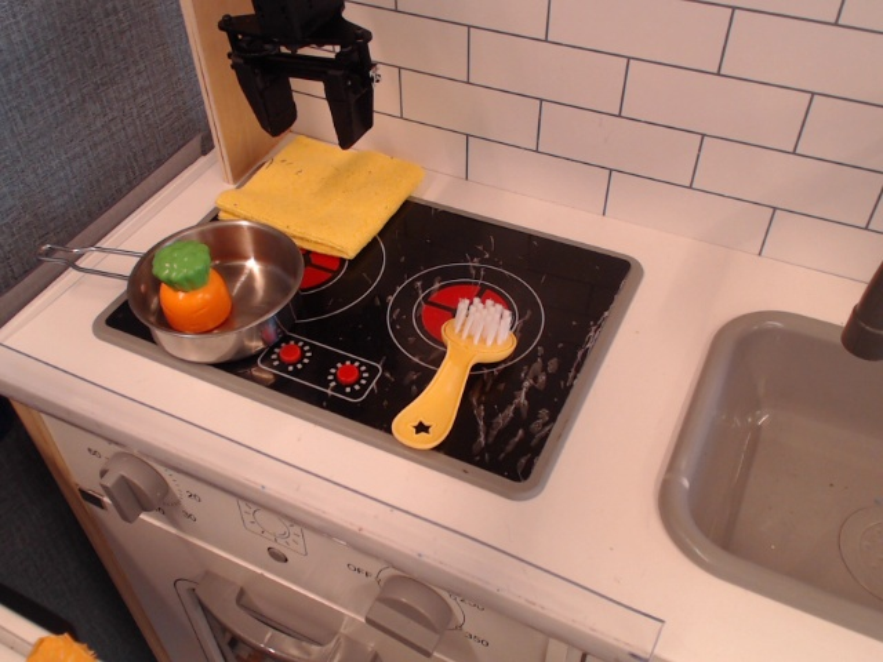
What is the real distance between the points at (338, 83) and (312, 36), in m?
0.028
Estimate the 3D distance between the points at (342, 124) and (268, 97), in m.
0.059
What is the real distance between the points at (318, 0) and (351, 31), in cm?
2.8
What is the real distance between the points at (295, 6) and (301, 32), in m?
0.014
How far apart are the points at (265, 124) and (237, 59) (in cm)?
4.2
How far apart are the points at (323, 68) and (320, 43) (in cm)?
1.9
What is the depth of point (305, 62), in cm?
47.0
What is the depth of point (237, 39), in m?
0.488
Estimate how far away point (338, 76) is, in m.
0.449
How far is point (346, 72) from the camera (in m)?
0.450
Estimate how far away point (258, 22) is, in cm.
45.6
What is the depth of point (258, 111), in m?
0.501
